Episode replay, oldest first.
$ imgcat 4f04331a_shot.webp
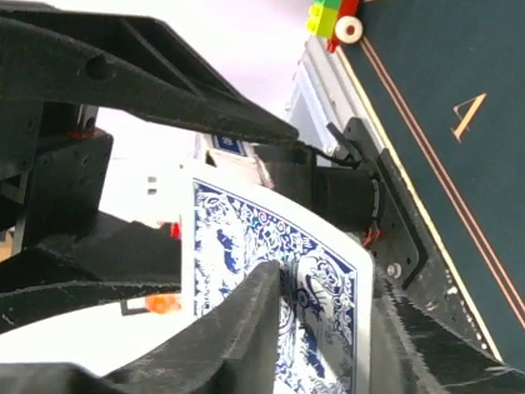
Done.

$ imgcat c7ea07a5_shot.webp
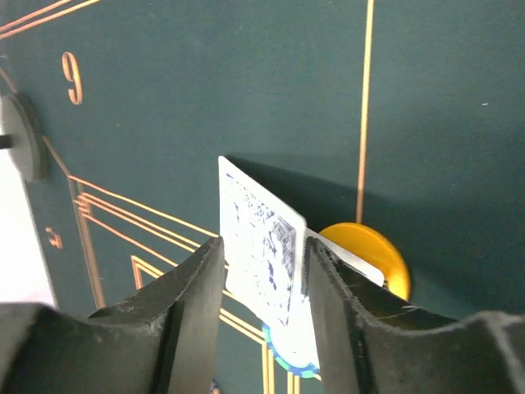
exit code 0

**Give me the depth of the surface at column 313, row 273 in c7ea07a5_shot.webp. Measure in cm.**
11.7

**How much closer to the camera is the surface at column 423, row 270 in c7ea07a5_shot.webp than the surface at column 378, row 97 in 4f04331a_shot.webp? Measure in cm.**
41.2

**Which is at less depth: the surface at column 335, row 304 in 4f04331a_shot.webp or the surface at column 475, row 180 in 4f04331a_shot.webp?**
surface at column 335, row 304 in 4f04331a_shot.webp

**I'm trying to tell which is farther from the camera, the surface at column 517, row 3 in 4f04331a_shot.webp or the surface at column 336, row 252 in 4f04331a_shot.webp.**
surface at column 517, row 3 in 4f04331a_shot.webp

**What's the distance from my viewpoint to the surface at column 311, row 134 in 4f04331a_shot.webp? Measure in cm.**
69.3

